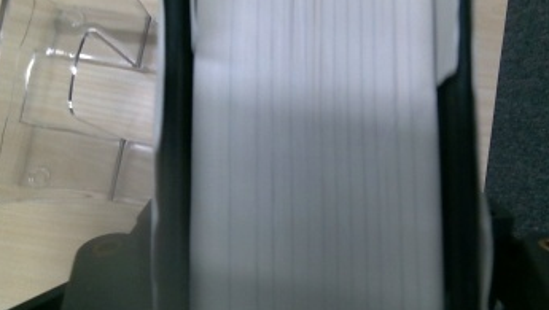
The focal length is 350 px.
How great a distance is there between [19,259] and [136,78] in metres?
0.159

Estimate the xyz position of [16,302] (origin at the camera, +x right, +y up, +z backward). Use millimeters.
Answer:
(-188, -108, -248)

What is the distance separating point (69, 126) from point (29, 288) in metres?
0.122

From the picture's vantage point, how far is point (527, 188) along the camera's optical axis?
908mm

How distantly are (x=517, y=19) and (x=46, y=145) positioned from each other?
1158mm

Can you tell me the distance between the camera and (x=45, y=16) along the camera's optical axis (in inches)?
10.47

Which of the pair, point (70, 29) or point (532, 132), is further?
point (532, 132)

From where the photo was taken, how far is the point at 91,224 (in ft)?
0.829

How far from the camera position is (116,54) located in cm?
26.4

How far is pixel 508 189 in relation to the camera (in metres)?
0.908

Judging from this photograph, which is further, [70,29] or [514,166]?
[514,166]

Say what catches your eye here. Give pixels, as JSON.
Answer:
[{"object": "clear organizer", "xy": [66, 89]}]

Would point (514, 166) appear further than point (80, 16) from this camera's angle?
Yes

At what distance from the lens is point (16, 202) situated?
25.4 cm

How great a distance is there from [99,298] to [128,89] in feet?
0.753

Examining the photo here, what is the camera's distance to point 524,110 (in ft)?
3.045

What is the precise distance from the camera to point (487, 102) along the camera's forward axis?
260 mm

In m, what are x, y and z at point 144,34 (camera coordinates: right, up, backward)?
(-0.100, 0.093, -0.265)
